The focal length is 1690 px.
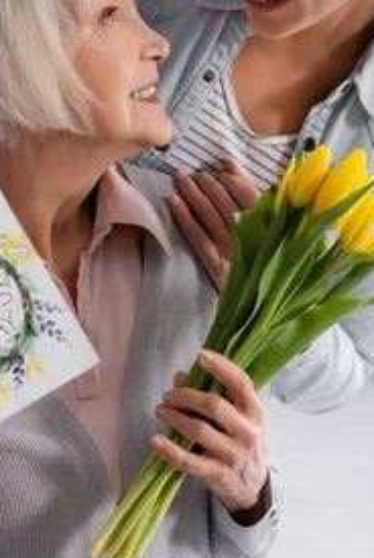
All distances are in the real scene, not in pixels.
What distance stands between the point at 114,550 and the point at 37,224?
1.17ft

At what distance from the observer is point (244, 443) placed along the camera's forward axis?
1.46m

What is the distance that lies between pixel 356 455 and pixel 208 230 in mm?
2422

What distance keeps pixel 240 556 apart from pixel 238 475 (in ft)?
0.68

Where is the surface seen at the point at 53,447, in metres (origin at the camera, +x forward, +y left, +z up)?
(1.60, 0.13, -0.16)

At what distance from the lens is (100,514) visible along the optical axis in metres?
1.61

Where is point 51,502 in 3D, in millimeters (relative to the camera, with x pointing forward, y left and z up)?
(1594, 127, -211)

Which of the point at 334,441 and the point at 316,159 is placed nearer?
the point at 316,159

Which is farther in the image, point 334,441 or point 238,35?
point 334,441

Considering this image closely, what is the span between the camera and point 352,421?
4310 millimetres

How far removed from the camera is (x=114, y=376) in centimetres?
167

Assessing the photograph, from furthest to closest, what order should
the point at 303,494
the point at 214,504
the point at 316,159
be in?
the point at 303,494 > the point at 214,504 > the point at 316,159

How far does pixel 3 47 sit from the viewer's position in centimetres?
158

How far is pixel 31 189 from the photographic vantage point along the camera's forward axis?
5.45 ft

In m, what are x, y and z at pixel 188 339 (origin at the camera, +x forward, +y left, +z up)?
(1.71, 0.00, -0.06)

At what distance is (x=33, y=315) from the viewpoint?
1.45 metres

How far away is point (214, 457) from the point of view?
4.85 ft

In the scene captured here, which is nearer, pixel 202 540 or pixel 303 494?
pixel 202 540

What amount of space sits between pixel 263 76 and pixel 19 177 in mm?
407

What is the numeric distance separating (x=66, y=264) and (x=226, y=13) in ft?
1.27

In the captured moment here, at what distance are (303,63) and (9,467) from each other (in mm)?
634

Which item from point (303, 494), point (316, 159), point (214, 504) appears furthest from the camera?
point (303, 494)

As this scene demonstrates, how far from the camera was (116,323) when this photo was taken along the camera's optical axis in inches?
66.6
